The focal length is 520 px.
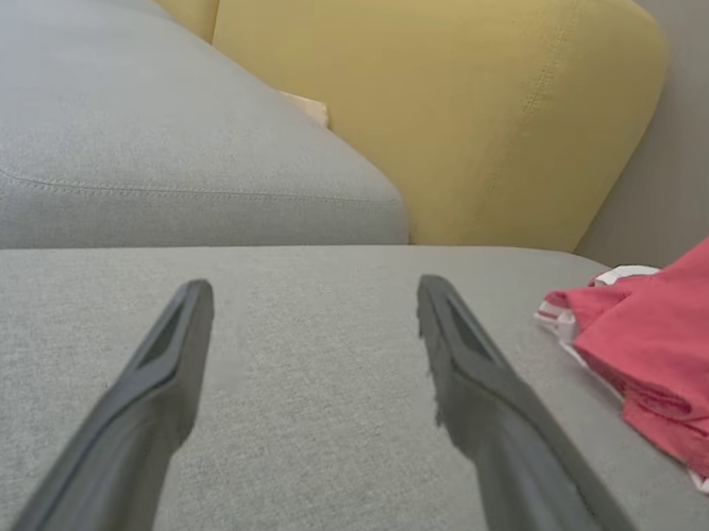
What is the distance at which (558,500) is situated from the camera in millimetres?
63

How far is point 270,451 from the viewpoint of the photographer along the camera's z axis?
218 millimetres

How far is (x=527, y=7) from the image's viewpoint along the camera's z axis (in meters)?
0.681

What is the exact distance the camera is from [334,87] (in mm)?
983

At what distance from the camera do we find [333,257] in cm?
42.3

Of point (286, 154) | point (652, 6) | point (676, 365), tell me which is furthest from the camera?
point (652, 6)

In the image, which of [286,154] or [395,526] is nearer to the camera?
[395,526]

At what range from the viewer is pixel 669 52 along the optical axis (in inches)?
32.25

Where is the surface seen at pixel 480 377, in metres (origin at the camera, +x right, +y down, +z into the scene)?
(0.019, 0.017, 0.080)

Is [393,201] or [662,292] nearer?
[662,292]

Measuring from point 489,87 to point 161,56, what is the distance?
0.548 meters

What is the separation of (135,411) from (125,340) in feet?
0.655

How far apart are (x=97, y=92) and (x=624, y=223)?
2.689 ft

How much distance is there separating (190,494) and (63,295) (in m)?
0.144

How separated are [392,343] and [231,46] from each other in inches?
50.54

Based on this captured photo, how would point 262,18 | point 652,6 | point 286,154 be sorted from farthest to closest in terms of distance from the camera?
point 262,18, point 652,6, point 286,154

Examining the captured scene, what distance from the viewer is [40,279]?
0.282m

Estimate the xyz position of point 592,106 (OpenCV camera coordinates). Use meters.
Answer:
(0.322, -0.216, 0.720)

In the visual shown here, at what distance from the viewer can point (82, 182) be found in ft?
1.562

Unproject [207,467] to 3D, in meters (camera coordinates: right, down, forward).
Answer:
(-0.058, 0.080, 0.202)

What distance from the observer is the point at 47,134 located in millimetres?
499

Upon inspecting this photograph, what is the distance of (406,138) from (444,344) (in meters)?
0.770

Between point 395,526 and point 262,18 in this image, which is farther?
point 262,18
